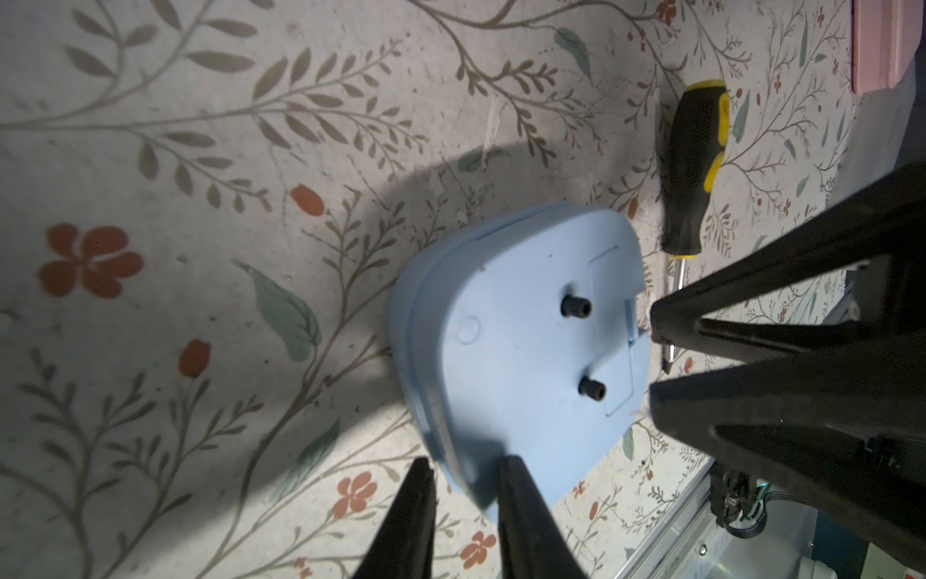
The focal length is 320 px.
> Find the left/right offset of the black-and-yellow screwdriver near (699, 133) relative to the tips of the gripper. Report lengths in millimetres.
116 millimetres right, more or less.
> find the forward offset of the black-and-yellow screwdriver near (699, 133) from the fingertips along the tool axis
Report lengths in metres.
About 0.111 metres along the axis.
